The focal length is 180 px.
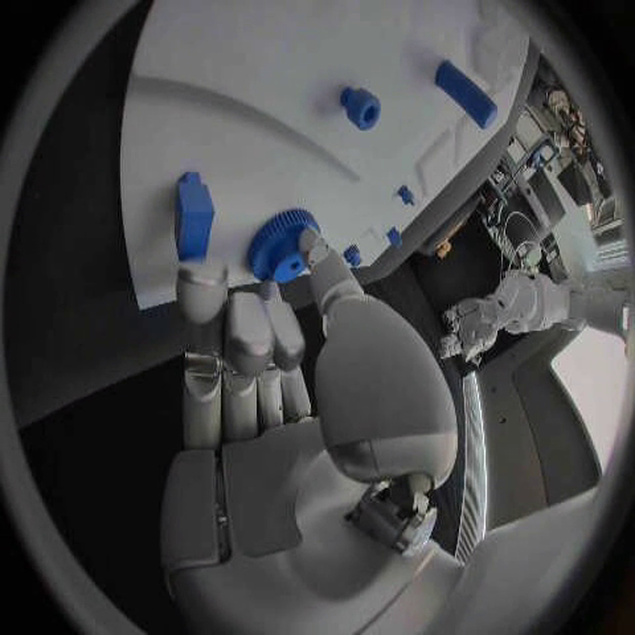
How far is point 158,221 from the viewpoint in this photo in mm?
64

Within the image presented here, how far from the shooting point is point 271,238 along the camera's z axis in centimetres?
12.0

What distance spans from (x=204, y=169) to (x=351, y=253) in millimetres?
190

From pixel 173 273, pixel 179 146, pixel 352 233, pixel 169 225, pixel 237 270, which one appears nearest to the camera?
pixel 179 146

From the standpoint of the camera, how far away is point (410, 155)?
12.7 centimetres

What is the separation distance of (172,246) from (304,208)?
93mm

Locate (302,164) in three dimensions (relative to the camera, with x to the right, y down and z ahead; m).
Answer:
(-0.006, -0.072, 0.090)

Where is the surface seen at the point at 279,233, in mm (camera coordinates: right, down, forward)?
(-23, -48, 120)

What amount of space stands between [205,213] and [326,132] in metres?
0.071

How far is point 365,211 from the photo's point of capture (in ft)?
0.571

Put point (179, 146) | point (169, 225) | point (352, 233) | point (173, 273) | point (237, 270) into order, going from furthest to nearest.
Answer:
point (352, 233), point (237, 270), point (173, 273), point (169, 225), point (179, 146)

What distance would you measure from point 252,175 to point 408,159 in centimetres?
14.6

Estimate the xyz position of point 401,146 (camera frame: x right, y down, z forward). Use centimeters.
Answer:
(7.4, -11.4, 11.1)

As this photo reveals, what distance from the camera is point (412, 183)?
0.567 feet

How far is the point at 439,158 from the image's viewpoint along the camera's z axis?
0.141 meters

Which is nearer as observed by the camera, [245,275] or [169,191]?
[169,191]

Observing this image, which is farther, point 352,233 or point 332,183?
point 352,233

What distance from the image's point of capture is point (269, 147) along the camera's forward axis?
0.070m

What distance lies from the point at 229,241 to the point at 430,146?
0.203 metres

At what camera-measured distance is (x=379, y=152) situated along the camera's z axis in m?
0.108

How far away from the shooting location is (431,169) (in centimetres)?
15.5

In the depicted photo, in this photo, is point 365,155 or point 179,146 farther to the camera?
point 365,155

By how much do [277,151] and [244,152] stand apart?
0.057 feet
